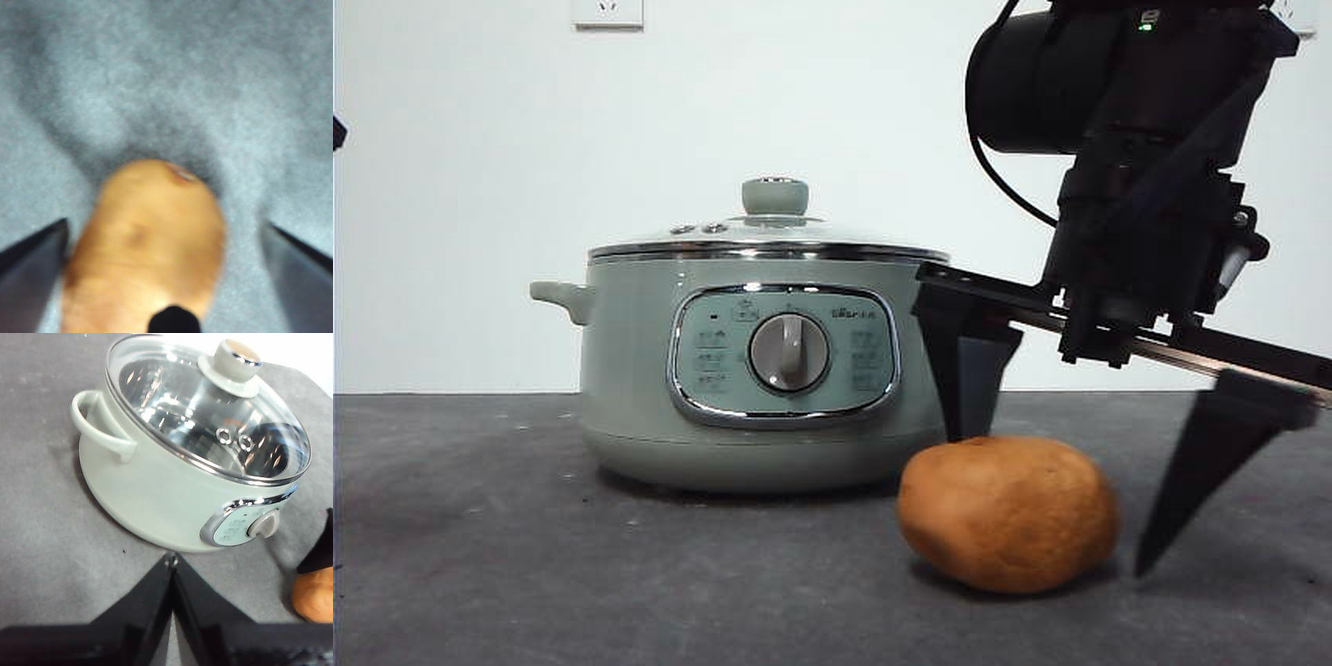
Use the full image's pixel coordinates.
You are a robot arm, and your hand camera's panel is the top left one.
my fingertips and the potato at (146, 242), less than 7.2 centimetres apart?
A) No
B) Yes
B
